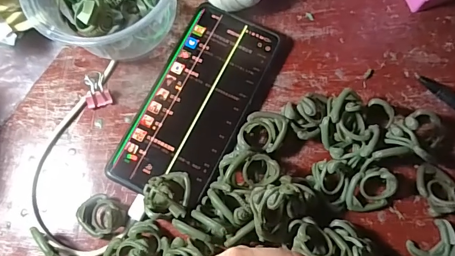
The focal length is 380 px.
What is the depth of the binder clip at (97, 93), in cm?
30.1
